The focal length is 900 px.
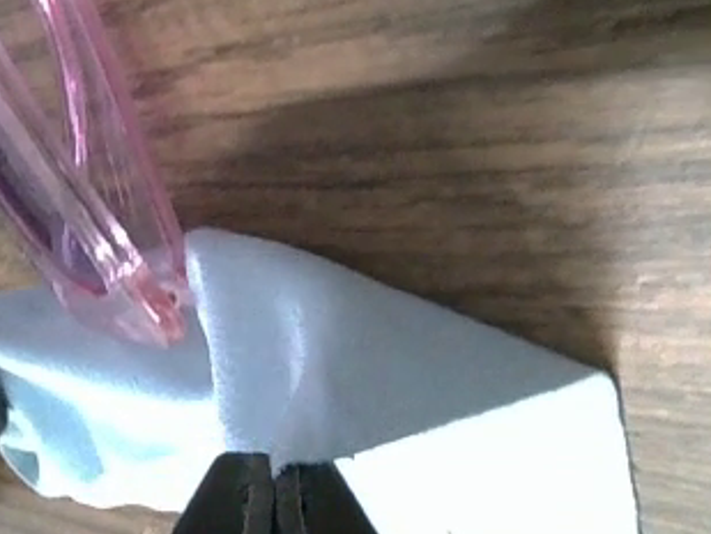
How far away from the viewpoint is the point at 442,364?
5.09 inches

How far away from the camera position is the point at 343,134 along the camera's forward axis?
0.131 m

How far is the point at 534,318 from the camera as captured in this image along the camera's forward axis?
0.434 ft

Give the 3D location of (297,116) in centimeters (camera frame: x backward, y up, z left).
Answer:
(-13.3, 2.3, 0.9)

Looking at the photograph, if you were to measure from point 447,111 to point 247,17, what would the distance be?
0.033 m

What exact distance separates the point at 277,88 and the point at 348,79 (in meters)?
0.013

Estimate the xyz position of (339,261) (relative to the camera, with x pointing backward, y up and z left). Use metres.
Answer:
(-0.146, 0.001, 0.003)

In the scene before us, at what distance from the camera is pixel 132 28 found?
0.140 m

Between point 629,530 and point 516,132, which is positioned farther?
point 629,530

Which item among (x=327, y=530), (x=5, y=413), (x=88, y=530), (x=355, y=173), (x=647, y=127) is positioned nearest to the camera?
(x=327, y=530)

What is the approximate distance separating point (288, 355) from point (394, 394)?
0.016 meters

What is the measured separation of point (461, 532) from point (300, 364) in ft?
0.165

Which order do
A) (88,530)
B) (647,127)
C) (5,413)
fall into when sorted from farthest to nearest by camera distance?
(88,530) > (5,413) > (647,127)

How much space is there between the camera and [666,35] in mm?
100

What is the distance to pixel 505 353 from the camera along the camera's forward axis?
0.131m

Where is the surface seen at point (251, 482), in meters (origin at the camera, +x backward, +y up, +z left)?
(-0.086, -0.020, 0.010)

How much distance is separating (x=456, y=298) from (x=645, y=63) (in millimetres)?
48

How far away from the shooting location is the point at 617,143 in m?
0.110

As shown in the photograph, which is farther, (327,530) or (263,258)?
(263,258)

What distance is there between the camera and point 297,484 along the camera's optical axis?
0.283 ft

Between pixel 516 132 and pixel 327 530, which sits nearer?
pixel 327 530

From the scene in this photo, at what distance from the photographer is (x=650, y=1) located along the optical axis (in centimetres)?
9.8
